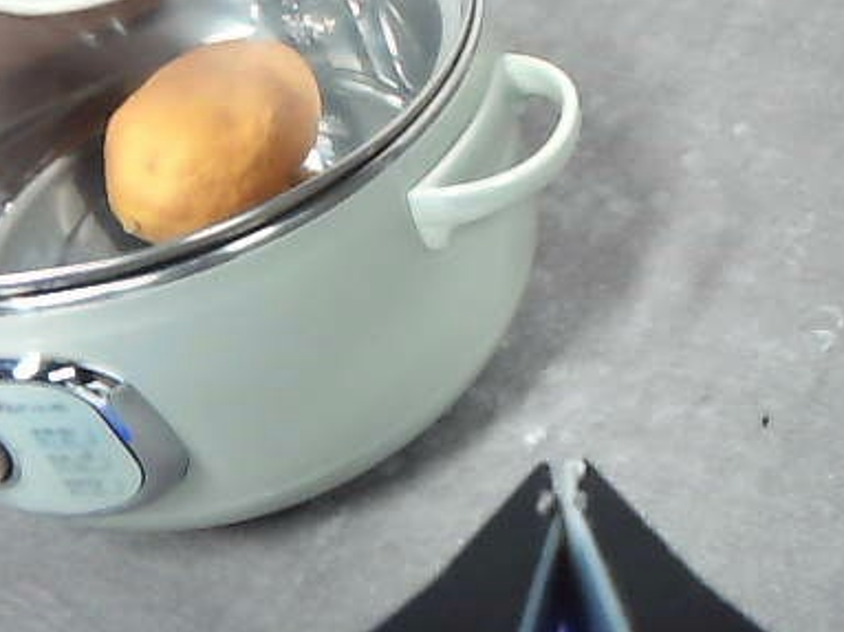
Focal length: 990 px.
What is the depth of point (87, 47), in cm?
39.5
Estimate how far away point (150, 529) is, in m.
0.333
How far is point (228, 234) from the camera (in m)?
0.266
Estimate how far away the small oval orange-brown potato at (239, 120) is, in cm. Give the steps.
Physical span ~ 8.4 cm
Edge pixels: (107, 180), (316, 87)
Span in pixels = sqrt((316 - 107)**2 + (180 - 87)**2) = 229 px
Distance = focal length * physical span / span in pixels = 990 * 8.4 / 229 = 36.3 cm
